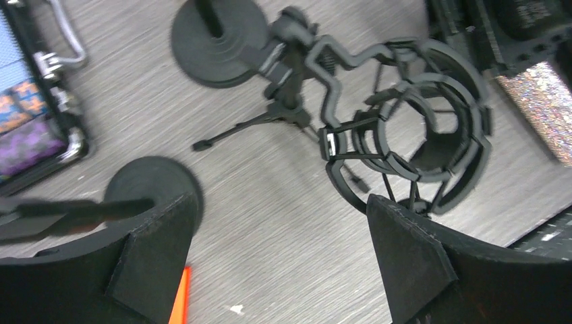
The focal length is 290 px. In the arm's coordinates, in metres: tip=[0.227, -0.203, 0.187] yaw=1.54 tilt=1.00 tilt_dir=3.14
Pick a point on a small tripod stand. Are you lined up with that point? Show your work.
Small tripod stand: at (276, 61)
Spot straight below the gripper: (288, 200)
Gap right in the picture ≈ -0.001 m
Gap up in the picture ≈ 0.066 m
Picture right, in the arm's axes = (cos(yaw), sin(yaw)) = (cos(1.54), sin(1.54)) = (0.031, 1.000)
Picture up, in the arm's axes = (-sin(yaw), cos(yaw)) = (-1.000, 0.031)
Move = gap right * picture right + gap up * picture up = -0.001 * (0.031, 1.000) + 0.066 * (-1.000, 0.031) = (-0.066, 0.001) m
Target = tip + move = (0.227, -0.203) + (-0.066, 0.001) = (0.161, -0.202) m
Length of the move = sqrt((-0.066)^2 + 0.001^2) = 0.066 m
Lined up (within 0.02 m)? 0.066 >= 0.02, so no
